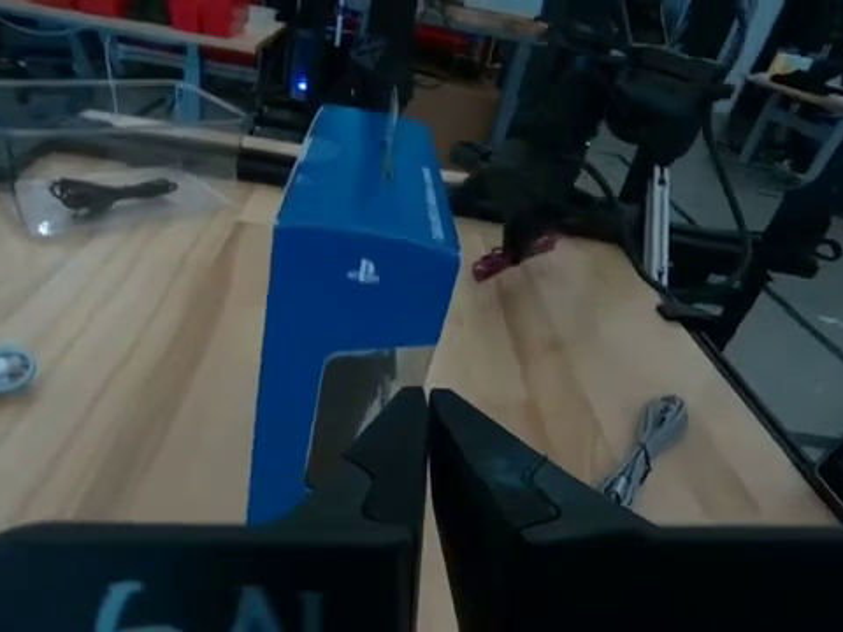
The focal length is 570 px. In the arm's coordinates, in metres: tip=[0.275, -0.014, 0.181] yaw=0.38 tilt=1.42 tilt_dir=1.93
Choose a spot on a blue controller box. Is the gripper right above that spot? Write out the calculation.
Blue controller box: at (353, 264)
Where the gripper would land: below the picture
Gap right in the picture ~ -0.019 m
Gap up in the picture ~ 0.094 m
Picture right, in the arm's axes = (cos(yaw), sin(yaw)) = (cos(0.38), sin(0.38)) = (0.929, 0.371)
Picture up, in the arm's axes = (-sin(yaw), cos(yaw)) = (-0.371, 0.929)
Move = gap right * picture right + gap up * picture up = -0.019 * (0.929, 0.371) + 0.094 * (-0.371, 0.929) = (-0.053, 0.080) m
Target = tip + move = (0.275, -0.014) + (-0.053, 0.080) = (0.222, 0.066) m
Distance to move = sqrt((-0.053)**2 + 0.080**2) = 0.096 m
Lined up (within 0.02 m)? 0.096 >= 0.02, so no
